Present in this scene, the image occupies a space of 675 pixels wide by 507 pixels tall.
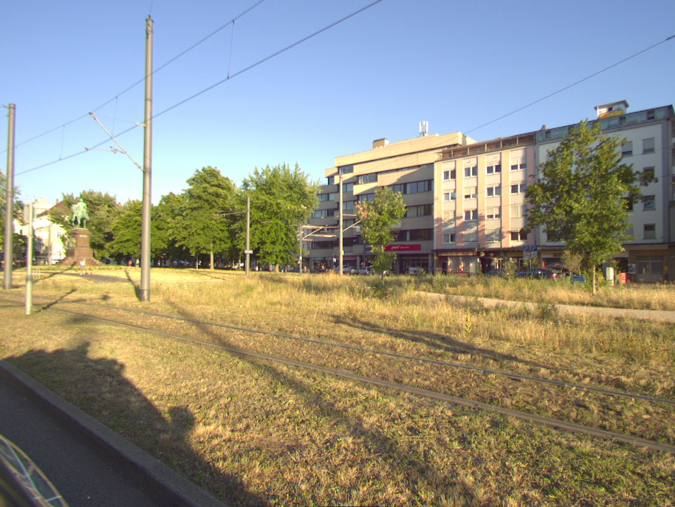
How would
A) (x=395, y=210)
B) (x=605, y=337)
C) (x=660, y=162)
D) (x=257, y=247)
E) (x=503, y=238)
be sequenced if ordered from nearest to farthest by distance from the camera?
(x=605, y=337), (x=395, y=210), (x=660, y=162), (x=503, y=238), (x=257, y=247)

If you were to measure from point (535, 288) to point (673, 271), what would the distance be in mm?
32210

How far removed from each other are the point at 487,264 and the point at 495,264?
2541 mm

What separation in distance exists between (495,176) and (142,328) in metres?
52.4

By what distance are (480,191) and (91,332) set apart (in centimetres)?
5375

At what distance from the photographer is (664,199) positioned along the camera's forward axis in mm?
42004

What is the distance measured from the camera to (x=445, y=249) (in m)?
59.4

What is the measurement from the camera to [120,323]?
11338 mm

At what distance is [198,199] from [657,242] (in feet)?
193

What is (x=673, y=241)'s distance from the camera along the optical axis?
41487mm

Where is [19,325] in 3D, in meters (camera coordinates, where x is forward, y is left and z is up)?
(10.19, 7.48, -1.66)

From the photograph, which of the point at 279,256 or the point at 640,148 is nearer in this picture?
the point at 640,148

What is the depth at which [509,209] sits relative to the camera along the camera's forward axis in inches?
2097

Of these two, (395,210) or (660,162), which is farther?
(660,162)

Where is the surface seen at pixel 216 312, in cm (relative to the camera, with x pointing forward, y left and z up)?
(1359, 385, -183)

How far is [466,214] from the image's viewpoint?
2269 inches

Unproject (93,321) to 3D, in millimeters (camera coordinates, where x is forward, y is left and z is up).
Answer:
(11837, 6680, -1813)

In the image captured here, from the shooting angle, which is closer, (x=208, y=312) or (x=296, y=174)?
(x=208, y=312)

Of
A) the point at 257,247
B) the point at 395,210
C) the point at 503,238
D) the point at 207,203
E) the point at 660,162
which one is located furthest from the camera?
the point at 207,203

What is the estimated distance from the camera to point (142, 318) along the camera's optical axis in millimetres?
12503

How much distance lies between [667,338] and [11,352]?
1203 centimetres

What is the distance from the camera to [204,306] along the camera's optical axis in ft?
51.9

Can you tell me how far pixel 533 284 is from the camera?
21517 mm
